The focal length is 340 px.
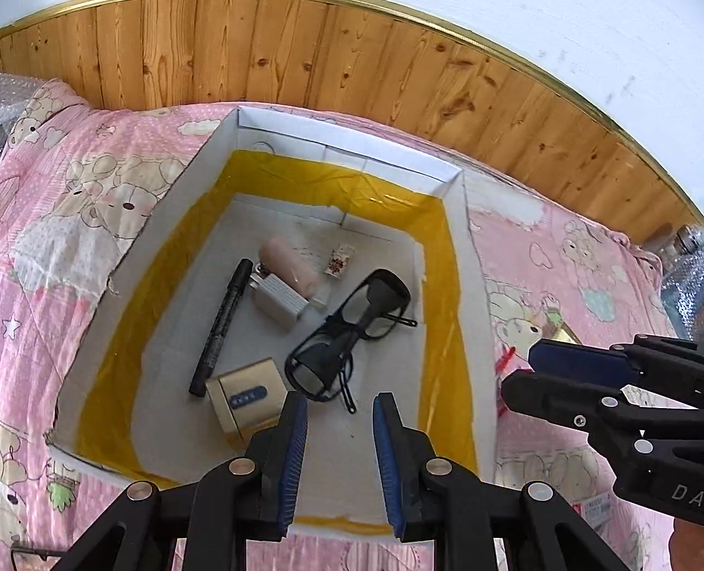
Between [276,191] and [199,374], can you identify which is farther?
[276,191]

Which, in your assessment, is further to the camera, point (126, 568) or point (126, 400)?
point (126, 400)

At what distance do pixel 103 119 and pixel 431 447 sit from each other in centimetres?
60.1

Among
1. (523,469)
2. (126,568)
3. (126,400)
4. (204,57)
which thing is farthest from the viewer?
(204,57)

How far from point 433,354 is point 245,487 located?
0.221m

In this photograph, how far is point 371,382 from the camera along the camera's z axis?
0.289 metres

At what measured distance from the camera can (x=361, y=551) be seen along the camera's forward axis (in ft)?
0.664

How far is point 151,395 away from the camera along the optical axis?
0.227m

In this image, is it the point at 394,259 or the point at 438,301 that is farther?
the point at 394,259

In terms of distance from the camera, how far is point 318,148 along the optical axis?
1.003 ft

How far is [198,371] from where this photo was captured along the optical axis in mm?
245

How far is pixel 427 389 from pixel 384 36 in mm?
449

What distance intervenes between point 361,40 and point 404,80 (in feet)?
0.294

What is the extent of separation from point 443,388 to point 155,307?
0.219m

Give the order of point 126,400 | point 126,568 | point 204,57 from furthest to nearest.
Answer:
point 204,57 → point 126,400 → point 126,568

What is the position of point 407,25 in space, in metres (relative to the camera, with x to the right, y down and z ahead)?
(0.079, -0.361, 0.364)

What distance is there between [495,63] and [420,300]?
37.9cm

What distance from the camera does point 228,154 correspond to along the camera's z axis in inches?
11.54

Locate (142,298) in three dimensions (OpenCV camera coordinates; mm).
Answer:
(-134, 6, 189)

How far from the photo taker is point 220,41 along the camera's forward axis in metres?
0.375

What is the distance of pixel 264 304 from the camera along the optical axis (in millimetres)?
291

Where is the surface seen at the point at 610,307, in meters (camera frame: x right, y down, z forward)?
(0.459, 0.027, 0.476)

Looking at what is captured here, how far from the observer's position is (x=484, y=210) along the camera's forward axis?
50.0 centimetres
